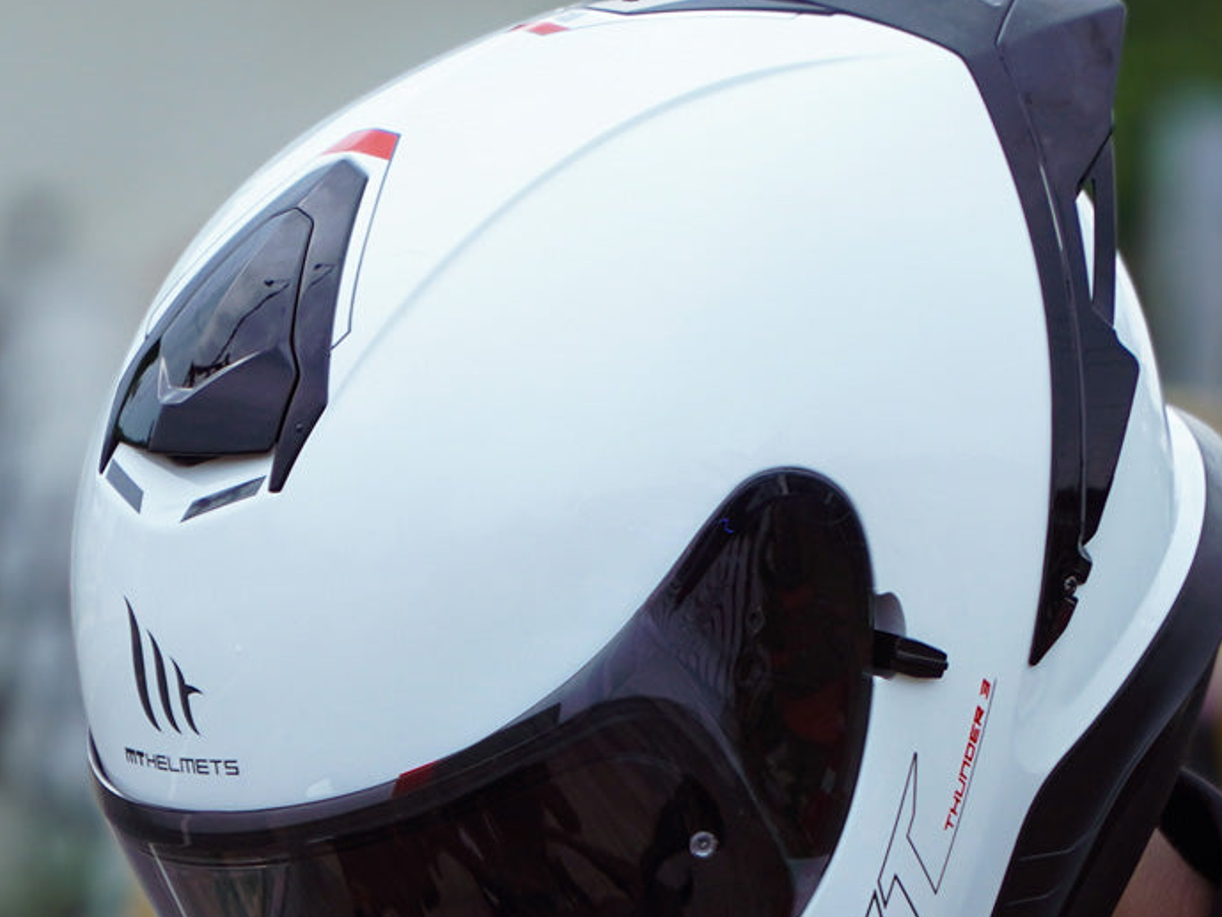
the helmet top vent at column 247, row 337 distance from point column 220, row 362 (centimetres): 0.8
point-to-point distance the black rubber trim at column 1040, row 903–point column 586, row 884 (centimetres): 10.5
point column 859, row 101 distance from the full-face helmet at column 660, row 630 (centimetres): 13.3
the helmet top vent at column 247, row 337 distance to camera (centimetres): 87.2
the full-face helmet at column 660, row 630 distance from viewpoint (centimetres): 85.5
